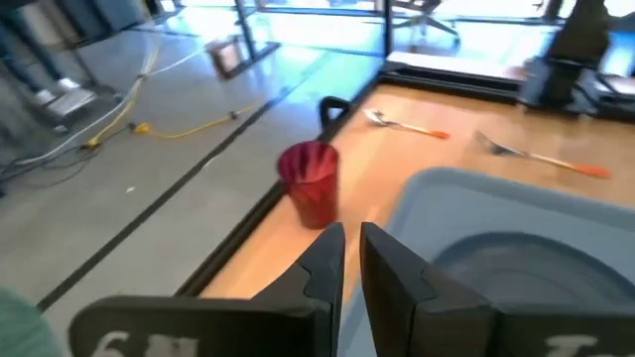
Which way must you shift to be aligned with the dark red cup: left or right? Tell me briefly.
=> Looks like left.
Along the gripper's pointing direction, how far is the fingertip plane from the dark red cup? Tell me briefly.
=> The dark red cup: 37.3 cm.
